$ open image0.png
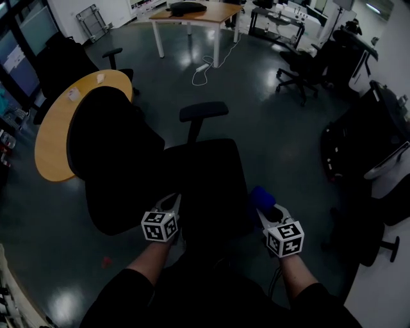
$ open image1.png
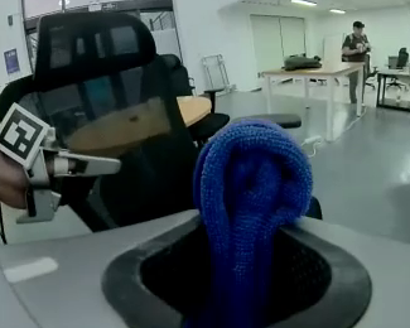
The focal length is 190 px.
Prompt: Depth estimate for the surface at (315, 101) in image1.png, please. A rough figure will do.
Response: ~10 feet

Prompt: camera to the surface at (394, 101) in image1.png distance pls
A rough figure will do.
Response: ~7 feet

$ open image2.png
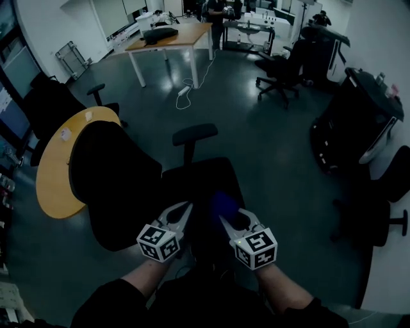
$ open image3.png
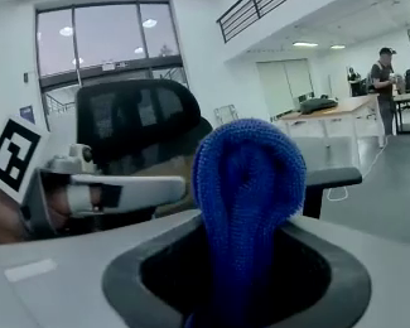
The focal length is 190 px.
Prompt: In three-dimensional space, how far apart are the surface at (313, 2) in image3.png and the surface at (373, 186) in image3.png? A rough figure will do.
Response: ~10 feet

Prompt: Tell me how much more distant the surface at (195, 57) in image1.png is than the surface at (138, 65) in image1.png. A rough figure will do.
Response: ~13 feet

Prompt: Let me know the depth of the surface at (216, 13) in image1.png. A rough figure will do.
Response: ~14 feet

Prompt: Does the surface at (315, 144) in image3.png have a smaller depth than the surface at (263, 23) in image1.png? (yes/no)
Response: Yes

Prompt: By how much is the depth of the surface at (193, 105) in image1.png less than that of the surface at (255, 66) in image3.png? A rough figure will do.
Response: 13 feet

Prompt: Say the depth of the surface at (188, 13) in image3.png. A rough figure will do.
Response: ~14 feet

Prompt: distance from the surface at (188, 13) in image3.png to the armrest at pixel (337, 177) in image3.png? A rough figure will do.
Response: ~19 feet

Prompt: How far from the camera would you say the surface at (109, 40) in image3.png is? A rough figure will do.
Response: ~13 feet

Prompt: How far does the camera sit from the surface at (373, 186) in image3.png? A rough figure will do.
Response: ~5 feet

